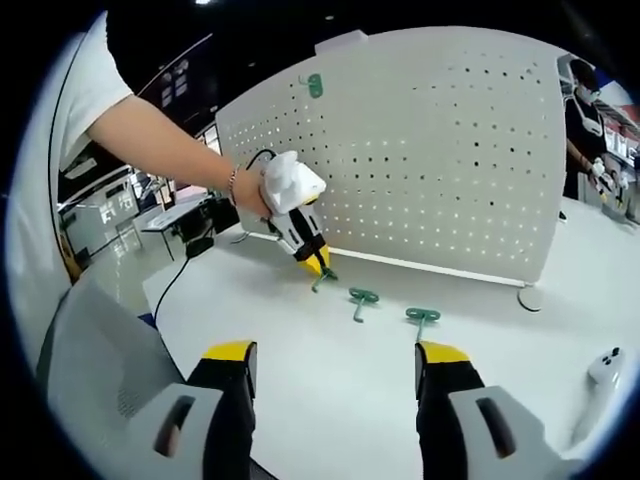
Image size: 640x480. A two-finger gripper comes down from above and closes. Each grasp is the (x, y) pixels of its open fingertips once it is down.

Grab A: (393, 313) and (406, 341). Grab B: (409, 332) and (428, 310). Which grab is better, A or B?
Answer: B

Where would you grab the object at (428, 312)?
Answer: [[395, 315], [447, 322]]

